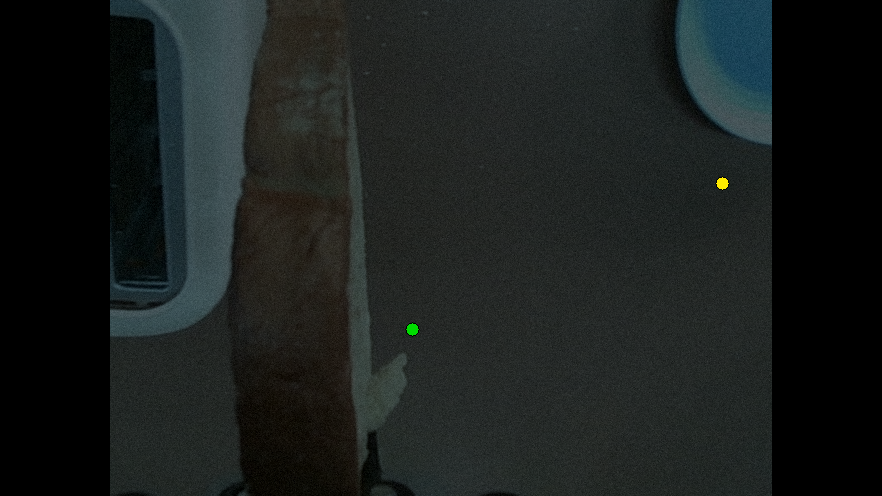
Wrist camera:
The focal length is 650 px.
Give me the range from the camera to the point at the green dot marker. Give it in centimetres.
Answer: 54.2 cm
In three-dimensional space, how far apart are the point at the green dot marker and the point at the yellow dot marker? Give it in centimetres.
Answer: 26.4 cm
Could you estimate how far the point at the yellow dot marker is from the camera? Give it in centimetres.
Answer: 50.8 cm
